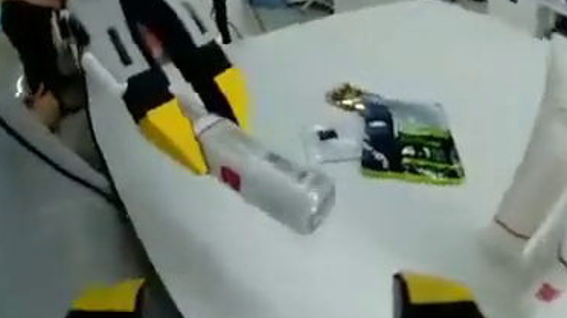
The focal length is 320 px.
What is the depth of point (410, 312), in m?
0.079
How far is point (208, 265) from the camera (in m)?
0.240
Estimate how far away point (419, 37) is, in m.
0.636
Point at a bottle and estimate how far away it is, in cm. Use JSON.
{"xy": [293, 193], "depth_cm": 15.5}
